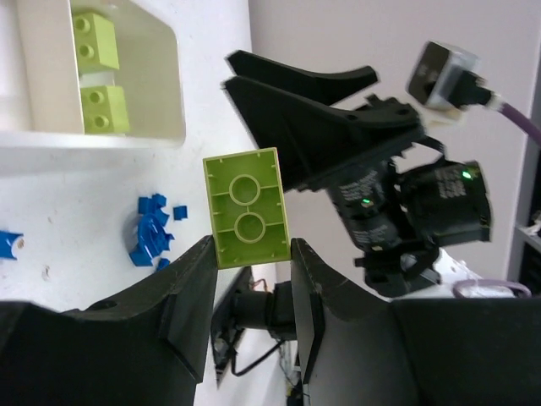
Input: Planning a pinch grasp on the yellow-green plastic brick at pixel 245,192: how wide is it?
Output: 3.1 cm
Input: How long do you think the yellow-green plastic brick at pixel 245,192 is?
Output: 4.8 cm
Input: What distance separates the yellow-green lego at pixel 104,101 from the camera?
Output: 21.8 cm
